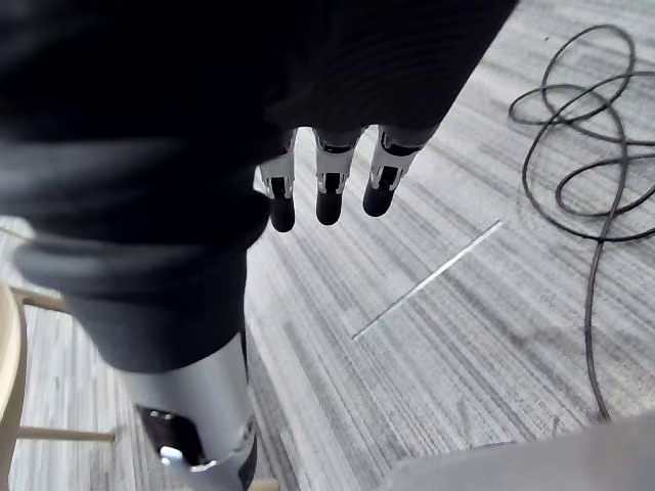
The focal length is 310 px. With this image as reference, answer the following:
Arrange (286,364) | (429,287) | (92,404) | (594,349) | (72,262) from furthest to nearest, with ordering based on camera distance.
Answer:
1. (92,404)
2. (286,364)
3. (429,287)
4. (594,349)
5. (72,262)

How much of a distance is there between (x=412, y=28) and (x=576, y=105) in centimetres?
61.3

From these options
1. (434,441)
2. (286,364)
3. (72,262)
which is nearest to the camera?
(72,262)

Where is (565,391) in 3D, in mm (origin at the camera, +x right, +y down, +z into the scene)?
(305, 166, 381)

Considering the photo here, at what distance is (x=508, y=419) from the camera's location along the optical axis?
404 millimetres

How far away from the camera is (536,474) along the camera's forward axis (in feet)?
1.193

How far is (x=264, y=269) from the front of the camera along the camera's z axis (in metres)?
0.790

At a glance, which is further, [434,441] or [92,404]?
[92,404]

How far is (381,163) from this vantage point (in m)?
0.139

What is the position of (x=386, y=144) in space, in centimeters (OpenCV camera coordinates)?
(2.7, -4.5, 12.4)

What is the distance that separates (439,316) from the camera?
0.497 metres

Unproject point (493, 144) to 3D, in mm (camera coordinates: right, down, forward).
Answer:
(307, -199, 544)

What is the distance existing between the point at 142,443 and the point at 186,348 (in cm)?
100.4

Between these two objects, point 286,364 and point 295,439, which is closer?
point 295,439

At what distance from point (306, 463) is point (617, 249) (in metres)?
0.575

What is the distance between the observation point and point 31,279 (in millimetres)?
52

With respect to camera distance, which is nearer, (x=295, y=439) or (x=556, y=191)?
(x=556, y=191)

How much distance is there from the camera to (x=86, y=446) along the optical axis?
997 millimetres

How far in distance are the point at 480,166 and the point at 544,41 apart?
26.1 centimetres

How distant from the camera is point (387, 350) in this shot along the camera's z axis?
52.9 cm

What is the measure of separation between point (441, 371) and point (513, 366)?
0.095 metres

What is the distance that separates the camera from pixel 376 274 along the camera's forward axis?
0.593 m

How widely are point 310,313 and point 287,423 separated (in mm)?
215
